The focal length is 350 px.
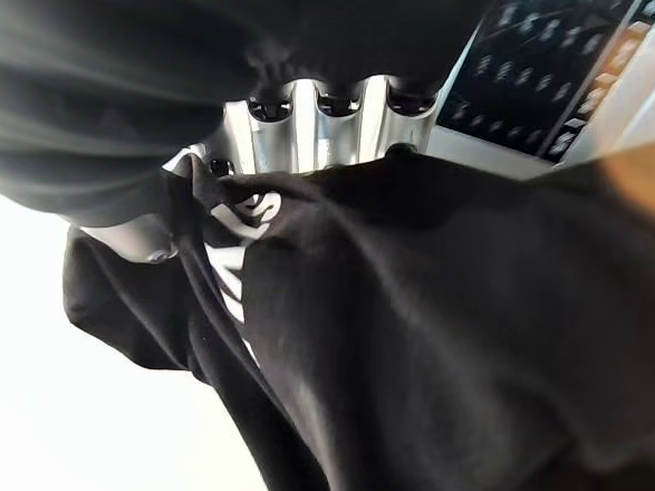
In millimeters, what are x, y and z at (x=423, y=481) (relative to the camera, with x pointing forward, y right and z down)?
(74, 21, 51)

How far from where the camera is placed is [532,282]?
0.294 ft

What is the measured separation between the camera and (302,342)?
83 mm

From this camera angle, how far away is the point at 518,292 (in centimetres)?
8.8

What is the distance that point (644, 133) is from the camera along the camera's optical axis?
0.751ft

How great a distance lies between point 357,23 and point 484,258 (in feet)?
0.20

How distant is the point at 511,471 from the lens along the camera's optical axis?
0.230ft

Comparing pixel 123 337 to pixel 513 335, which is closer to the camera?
pixel 513 335

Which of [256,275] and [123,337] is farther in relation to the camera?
[123,337]

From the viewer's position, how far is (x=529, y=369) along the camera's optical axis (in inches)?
3.03

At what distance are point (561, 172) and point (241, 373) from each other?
0.12 metres

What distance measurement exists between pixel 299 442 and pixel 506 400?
0.213 feet

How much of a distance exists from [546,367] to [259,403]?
0.261ft

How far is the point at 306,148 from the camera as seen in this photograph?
0.11 meters

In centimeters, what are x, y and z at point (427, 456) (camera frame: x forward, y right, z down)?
(7.5, 2.1, 4.5)

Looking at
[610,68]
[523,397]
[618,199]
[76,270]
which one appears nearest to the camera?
[523,397]

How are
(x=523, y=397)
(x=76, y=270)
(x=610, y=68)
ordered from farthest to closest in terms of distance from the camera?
1. (x=610, y=68)
2. (x=76, y=270)
3. (x=523, y=397)

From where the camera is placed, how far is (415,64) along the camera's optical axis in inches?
2.77

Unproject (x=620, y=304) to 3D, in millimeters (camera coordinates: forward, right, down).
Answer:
(85, 67, 14)

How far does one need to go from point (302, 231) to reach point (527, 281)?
56mm

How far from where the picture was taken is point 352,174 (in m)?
0.10

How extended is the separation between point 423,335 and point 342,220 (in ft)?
0.11

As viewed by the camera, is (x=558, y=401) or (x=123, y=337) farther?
(x=123, y=337)
